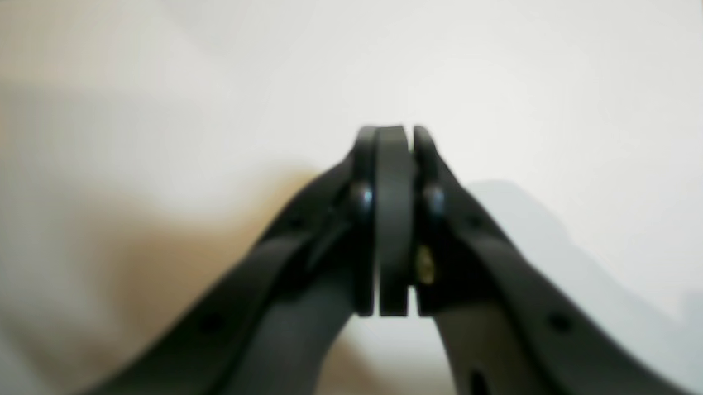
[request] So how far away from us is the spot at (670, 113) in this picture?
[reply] Maybe 0.131 m.
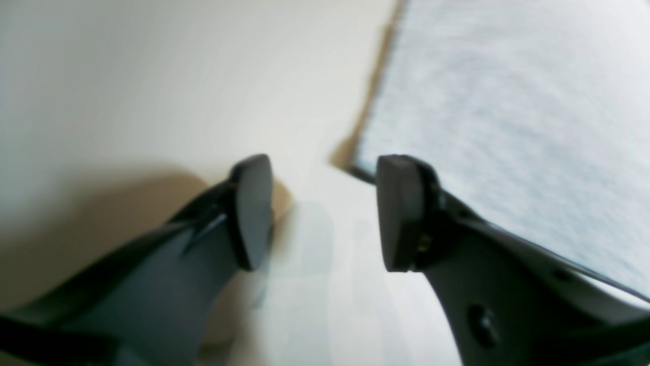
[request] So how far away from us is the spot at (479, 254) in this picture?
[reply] Maybe 0.070 m.
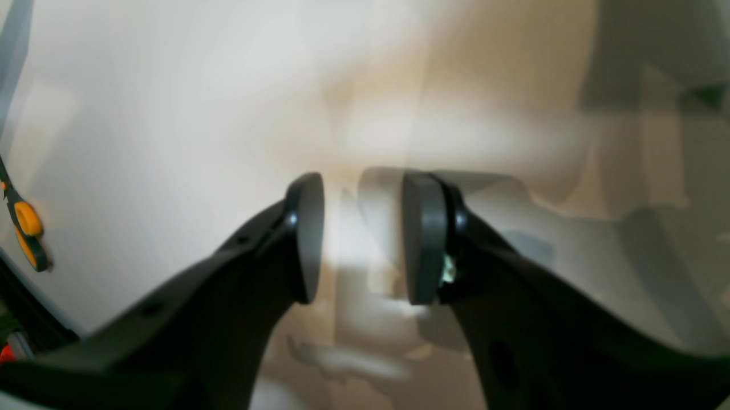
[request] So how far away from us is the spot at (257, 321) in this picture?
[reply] Maybe 0.083 m.
